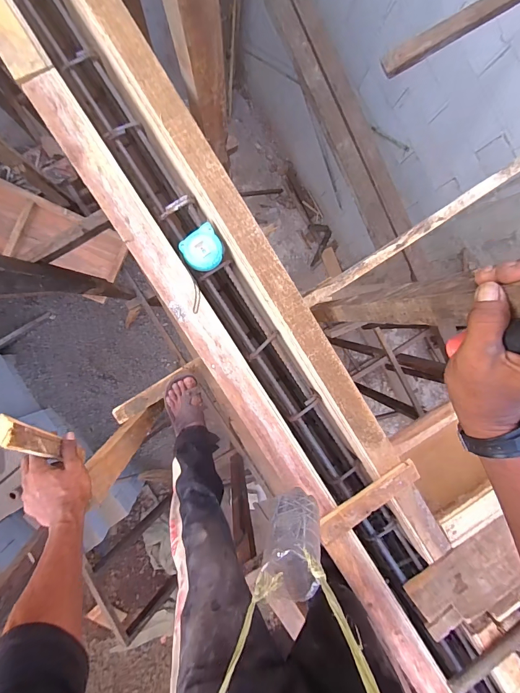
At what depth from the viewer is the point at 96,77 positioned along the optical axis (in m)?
0.681

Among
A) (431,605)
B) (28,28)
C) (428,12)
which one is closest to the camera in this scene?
(28,28)

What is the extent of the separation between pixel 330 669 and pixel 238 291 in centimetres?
68.6

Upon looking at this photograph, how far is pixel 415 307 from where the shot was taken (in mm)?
390

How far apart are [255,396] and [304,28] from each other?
2.081 m

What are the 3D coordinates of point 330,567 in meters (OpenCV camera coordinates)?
(0.139, 0.439, 0.697)

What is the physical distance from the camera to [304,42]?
184.6 cm

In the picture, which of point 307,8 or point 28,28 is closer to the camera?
point 28,28

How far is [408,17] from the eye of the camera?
1766mm

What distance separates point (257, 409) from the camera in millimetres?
687

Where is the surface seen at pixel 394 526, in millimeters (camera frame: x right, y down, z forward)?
(295, 396, 774)

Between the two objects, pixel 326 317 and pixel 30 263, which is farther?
pixel 30 263

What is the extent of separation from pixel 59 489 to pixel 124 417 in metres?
0.534

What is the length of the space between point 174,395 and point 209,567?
0.468 meters

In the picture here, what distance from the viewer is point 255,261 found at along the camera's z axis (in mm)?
673

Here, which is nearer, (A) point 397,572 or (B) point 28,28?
(B) point 28,28

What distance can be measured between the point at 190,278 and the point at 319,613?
656 mm

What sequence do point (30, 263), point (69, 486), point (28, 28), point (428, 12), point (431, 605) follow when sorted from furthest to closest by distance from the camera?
point (428, 12) → point (30, 263) → point (431, 605) → point (28, 28) → point (69, 486)

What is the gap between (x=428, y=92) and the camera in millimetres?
1888

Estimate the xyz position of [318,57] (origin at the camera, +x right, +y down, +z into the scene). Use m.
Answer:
(0.309, -1.526, 1.857)

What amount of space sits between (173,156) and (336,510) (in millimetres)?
755

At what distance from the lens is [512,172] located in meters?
1.060

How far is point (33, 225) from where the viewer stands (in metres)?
1.785
